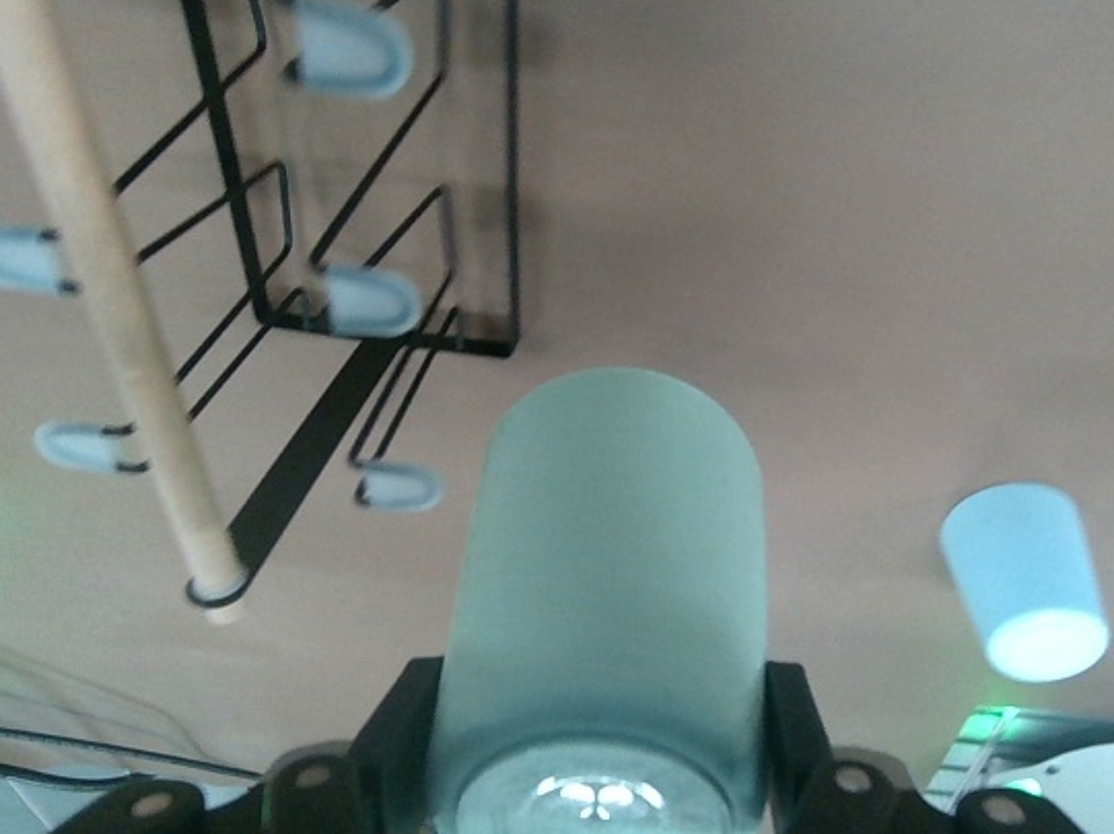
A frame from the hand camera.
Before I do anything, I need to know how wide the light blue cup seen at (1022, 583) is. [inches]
My estimate is 2.7 in.
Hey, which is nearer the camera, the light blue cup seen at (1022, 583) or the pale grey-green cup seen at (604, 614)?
Looks like the pale grey-green cup.
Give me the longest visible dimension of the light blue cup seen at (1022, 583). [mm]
103 mm.
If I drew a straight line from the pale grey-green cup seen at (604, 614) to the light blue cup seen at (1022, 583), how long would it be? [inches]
I'd say 12.9 in.
